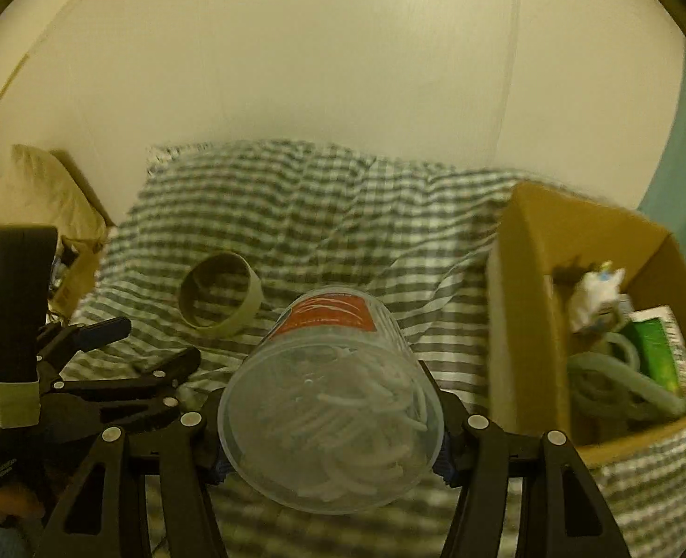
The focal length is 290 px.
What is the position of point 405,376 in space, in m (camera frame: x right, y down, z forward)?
(0.017, 0.026, 0.073)

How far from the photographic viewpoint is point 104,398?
0.313 feet

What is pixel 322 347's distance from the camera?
7.3 centimetres

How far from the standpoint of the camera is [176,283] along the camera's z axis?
0.913ft

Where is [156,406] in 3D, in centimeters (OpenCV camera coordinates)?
(-8.8, 5.9, 10.6)

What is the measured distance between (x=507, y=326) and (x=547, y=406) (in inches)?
2.93

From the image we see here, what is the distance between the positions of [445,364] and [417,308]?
0.058m

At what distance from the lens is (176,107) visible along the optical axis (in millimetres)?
347

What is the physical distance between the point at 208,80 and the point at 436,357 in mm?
454

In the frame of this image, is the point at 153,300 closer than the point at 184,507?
No

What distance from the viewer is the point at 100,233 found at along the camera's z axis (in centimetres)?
53.2

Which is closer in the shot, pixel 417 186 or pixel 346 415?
pixel 346 415

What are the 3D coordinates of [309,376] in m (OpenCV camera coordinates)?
(-0.009, 0.025, 0.073)

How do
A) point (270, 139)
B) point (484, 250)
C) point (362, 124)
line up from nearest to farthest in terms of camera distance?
point (484, 250) → point (362, 124) → point (270, 139)

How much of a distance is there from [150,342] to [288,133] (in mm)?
325

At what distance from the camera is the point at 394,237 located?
29.1cm

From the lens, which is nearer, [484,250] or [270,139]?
[484,250]

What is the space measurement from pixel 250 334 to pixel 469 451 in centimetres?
22.3

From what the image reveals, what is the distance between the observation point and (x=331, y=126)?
0.357m

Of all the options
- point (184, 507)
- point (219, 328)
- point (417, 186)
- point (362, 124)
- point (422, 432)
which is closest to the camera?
point (184, 507)

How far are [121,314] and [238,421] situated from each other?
0.933 feet

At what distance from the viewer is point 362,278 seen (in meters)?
0.279

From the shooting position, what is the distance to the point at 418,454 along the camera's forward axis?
0.071 meters
